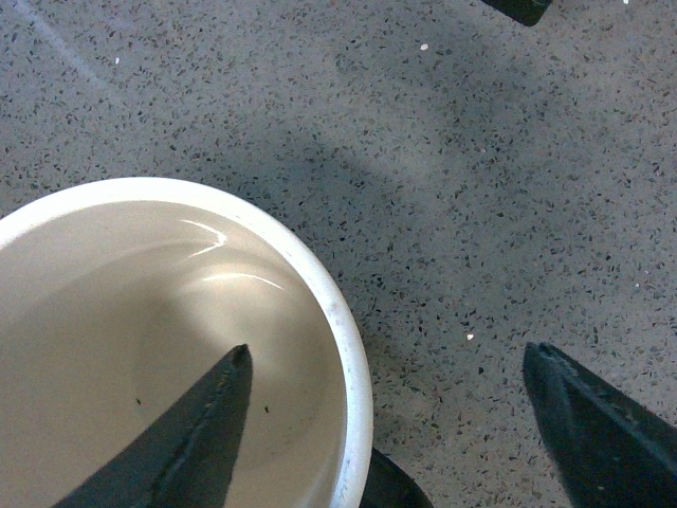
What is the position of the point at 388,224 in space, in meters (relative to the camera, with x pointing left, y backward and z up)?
(-0.022, -0.185, 0.015)

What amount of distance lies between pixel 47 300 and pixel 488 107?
18.9 cm

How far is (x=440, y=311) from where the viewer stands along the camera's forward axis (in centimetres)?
17.9

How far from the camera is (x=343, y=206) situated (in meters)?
0.186

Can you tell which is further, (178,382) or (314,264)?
(178,382)

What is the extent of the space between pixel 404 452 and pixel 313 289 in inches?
4.28

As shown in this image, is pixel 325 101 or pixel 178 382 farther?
pixel 325 101

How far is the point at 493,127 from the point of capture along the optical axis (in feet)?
0.640

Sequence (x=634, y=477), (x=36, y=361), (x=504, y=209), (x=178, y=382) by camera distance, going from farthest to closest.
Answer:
1. (x=504, y=209)
2. (x=178, y=382)
3. (x=36, y=361)
4. (x=634, y=477)

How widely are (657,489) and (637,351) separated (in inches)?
5.35

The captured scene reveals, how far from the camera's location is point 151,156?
18.9 centimetres

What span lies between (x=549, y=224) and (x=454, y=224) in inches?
1.69

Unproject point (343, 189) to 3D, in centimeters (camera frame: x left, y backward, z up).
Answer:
(-0.2, -18.8, 3.1)

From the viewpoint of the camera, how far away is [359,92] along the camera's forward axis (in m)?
0.197

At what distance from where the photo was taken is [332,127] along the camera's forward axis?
0.193 metres

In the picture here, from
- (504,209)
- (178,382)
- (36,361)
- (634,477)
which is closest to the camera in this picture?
(634,477)

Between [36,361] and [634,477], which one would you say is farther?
[36,361]

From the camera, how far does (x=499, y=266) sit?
18.3 centimetres

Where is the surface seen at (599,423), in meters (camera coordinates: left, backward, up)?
(-0.048, -0.076, -0.030)

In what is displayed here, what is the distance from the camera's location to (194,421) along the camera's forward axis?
73 millimetres

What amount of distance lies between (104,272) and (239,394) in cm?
6.1

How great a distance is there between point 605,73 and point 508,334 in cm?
13.7

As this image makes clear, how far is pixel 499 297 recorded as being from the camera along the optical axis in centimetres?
18.0
